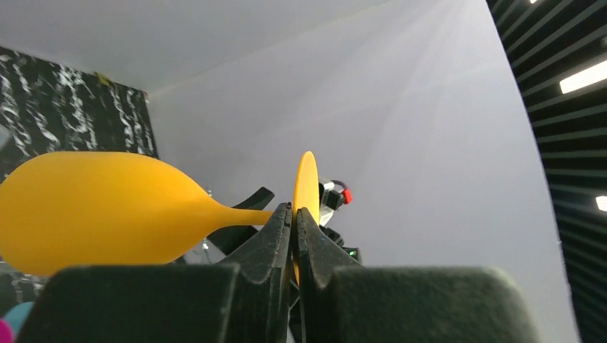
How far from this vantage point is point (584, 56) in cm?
206.9

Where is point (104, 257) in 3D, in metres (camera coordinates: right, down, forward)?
(-0.102, 0.044, 0.162)

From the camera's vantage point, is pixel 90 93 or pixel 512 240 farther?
pixel 90 93

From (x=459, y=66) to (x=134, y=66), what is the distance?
811mm

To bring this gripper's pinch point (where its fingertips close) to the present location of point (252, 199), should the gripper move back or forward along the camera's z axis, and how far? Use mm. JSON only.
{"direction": "forward", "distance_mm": 256}

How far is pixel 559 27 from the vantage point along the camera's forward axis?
86.94 inches

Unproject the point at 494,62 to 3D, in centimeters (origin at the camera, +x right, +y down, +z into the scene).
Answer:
(44.9, -25.7, 70.0)

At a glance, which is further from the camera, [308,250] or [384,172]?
[384,172]

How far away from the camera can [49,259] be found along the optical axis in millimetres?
160

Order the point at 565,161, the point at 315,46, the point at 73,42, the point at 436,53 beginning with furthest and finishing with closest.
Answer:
the point at 565,161 → the point at 315,46 → the point at 436,53 → the point at 73,42

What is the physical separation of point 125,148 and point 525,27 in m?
3.17

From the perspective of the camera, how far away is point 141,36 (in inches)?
27.24

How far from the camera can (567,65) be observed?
223.5cm

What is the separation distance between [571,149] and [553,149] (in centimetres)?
22.6

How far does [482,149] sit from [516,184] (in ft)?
0.34

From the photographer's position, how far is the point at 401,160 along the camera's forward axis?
75.2 cm

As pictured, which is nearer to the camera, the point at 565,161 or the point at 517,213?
the point at 517,213

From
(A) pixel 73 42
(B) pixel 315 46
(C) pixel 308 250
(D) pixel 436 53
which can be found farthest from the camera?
(B) pixel 315 46

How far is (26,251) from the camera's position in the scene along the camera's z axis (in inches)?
6.20

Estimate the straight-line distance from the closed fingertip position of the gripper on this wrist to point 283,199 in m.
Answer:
0.71

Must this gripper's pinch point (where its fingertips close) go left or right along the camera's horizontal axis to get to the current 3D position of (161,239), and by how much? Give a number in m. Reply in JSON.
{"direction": "left", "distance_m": 0.073}

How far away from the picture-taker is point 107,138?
76.9 cm

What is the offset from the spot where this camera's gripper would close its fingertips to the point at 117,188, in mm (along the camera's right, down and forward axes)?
(-95, -10, 15)

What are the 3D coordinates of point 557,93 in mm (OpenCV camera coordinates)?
(2038, -634, 2400)

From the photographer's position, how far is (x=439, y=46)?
73.7 cm

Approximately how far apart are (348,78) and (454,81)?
0.25 meters

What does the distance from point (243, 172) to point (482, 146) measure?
1.995 feet
